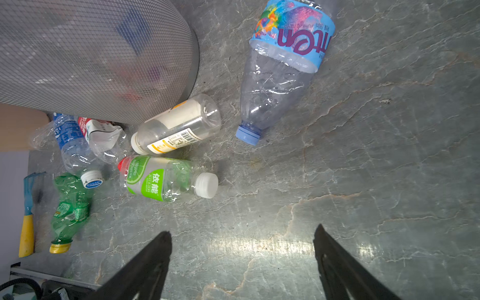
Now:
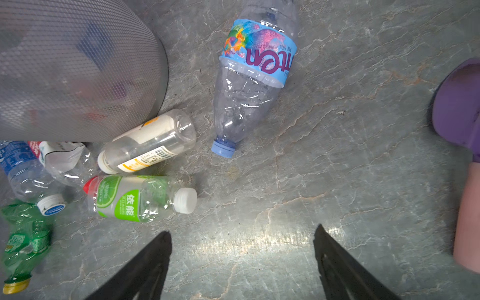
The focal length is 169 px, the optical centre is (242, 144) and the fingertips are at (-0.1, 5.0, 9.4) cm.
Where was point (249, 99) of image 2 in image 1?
[277, 85]
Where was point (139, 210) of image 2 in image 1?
[162, 189]
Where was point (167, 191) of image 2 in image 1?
[190, 176]
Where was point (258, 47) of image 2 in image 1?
[291, 26]
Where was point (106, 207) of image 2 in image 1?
[134, 184]
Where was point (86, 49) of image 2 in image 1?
[125, 32]
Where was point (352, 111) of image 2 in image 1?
[401, 99]
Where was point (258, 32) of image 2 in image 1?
[292, 11]
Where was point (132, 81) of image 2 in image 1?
[165, 66]
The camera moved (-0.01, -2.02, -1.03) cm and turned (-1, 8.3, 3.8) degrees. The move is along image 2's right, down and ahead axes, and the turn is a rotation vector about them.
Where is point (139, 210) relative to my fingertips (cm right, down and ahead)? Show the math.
Same point in image 1: (162, 189)
Lens distortion: small, but non-square pixels can throw off triangulation
Depth by eye ≈ 22.4 cm
Right of the camera ≈ -13.8 cm
Down from the camera ≈ 8.2 cm
Offset = (right, down, depth) − fingertips = (-13.8, 8.2, 22.4) − (-0.1, 5.0, 9.4) = (-13.7, 3.2, 13.0) cm
Would closing now pinch that exact spot? no
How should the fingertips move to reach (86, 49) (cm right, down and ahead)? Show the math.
Same point in image 1: (125, 32)
Lens distortion: small
With the camera's turn undone = (125, 32) rotated by (1, -8.3, -3.8) degrees = (74, 23)
Parallax in y = 23 − 49 = -26 px
Pixels from centre = 23 − 144 = -121 px
Depth = (focal length × move down − pixels from centre × move ahead) ÷ parallax = (169 × (-2.02) − (-121) × (-1.03)) ÷ (-26) = (-341.38 − 124.63) ÷ (-26) = -466.01 ÷ (-26) = 17.9 cm
Right of the camera ≈ -16.7 cm
Down from the camera ≈ -9.5 cm
Offset = (right, down, depth) − fingertips = (-16.7, -9.5, 17.9) − (-0.1, 5.0, 9.4) = (-16.6, -14.5, 8.5) cm
Would closing now pinch that exact spot? no
